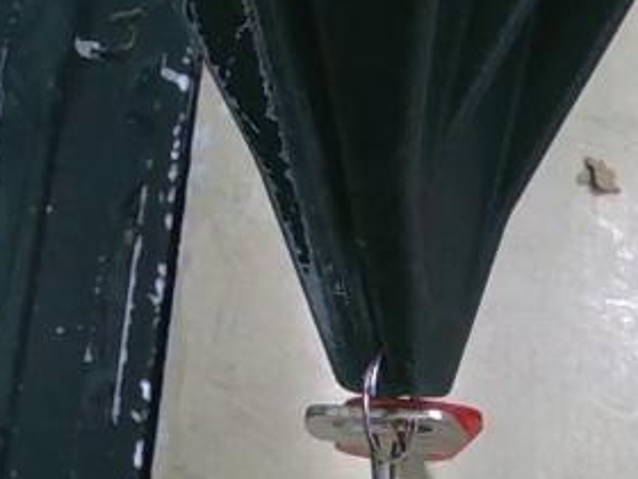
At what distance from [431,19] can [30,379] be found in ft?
0.786

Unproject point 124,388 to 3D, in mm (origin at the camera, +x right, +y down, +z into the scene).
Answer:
(-61, 47, 315)

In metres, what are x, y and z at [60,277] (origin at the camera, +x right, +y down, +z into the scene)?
(-0.082, 0.013, 0.325)

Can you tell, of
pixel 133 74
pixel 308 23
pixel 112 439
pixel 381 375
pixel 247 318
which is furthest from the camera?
pixel 133 74

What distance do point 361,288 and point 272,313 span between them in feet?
0.663

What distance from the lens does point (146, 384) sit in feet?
1.037

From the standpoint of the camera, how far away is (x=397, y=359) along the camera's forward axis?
13.4 centimetres

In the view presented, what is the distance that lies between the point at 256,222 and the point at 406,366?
0.212 m

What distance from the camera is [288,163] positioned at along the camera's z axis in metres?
0.123

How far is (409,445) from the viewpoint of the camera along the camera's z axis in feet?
0.483

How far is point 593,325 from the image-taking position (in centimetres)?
33.9

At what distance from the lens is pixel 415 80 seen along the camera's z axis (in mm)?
108

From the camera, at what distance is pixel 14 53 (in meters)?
0.351

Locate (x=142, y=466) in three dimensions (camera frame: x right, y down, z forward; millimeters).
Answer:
(-54, 70, 306)

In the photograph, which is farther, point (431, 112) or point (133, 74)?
point (133, 74)

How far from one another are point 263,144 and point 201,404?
0.207m

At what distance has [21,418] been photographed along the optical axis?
12.07 inches

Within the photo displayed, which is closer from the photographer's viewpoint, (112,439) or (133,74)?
(112,439)

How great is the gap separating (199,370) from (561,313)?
4.94 inches

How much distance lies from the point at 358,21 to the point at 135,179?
9.58 inches

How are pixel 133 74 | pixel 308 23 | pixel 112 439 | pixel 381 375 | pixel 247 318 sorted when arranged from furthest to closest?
pixel 133 74
pixel 247 318
pixel 112 439
pixel 381 375
pixel 308 23

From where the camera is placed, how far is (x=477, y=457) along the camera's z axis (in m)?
0.317

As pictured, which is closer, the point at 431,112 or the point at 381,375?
the point at 431,112
